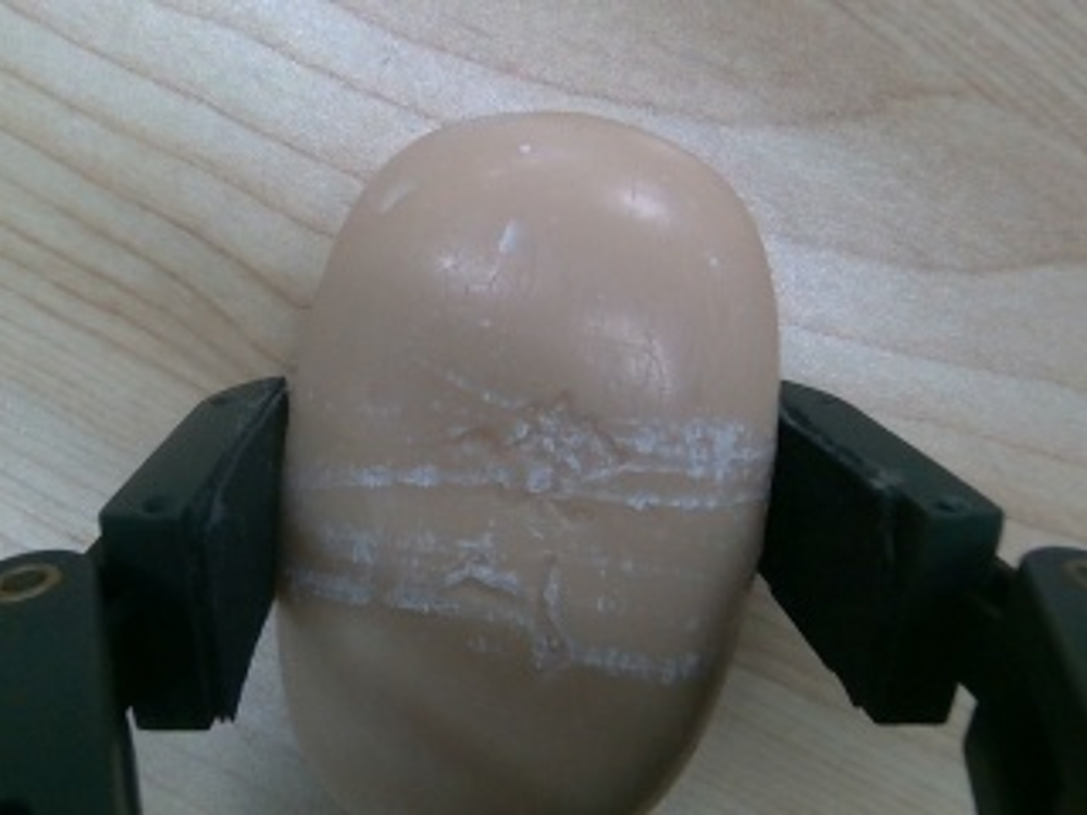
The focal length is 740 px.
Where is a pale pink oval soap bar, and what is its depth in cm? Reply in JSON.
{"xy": [531, 436], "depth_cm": 7.4}
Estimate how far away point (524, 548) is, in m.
0.075
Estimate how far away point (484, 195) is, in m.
0.075
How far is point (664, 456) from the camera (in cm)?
7.4
